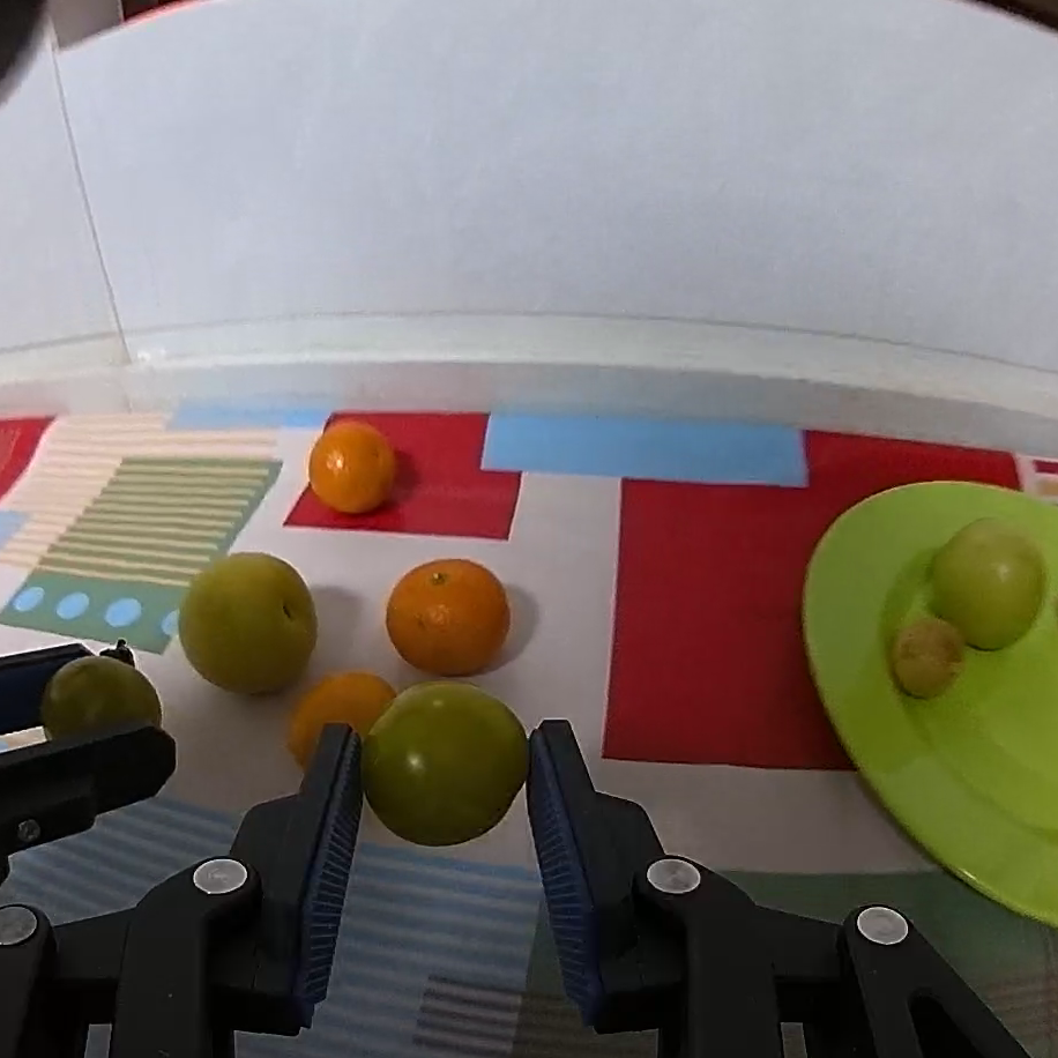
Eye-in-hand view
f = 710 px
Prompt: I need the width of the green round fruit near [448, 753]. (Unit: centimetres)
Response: 2.6 centimetres

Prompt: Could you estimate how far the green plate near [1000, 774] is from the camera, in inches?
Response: 7.0 inches

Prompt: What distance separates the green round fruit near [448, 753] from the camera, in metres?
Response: 0.109 metres

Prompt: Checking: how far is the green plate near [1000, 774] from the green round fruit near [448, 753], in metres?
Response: 0.203 metres

